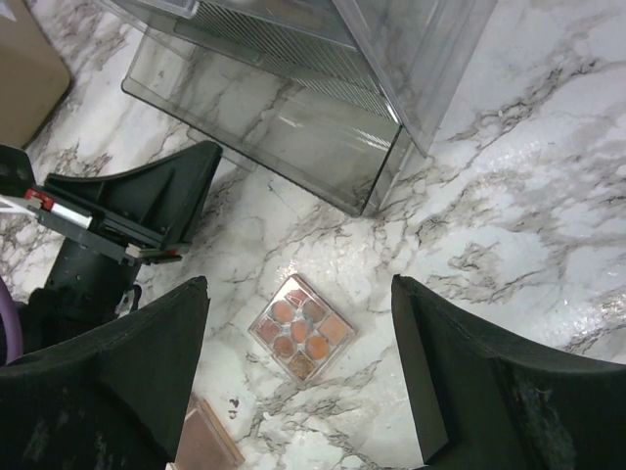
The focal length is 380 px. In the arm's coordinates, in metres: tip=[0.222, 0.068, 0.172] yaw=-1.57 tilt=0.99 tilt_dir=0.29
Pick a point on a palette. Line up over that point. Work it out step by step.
Palette: at (303, 332)
Going straight down, the gripper lands at: (393, 274)
Error right in the picture: about -0.073 m
Error up in the picture: about -0.046 m
Picture right, in the arm's axes = (cos(yaw), sin(yaw)) = (cos(-1.57), sin(-1.57)) = (0.001, -1.000)
Picture up, in the arm's axes = (-sin(yaw), cos(yaw)) = (1.000, 0.001)
Move = error right * picture right + error up * picture up = -0.073 * (0.001, -1.000) + (-0.046) * (1.000, 0.001) = (-0.046, 0.073) m
Goal = tip + move = (0.222, 0.068) + (-0.046, 0.073) = (0.176, 0.141) m
Distance to move = sqrt((-0.046)^2 + 0.073^2) = 0.086 m
Lined up already (within 0.02 m)? 0.086 >= 0.02, so no
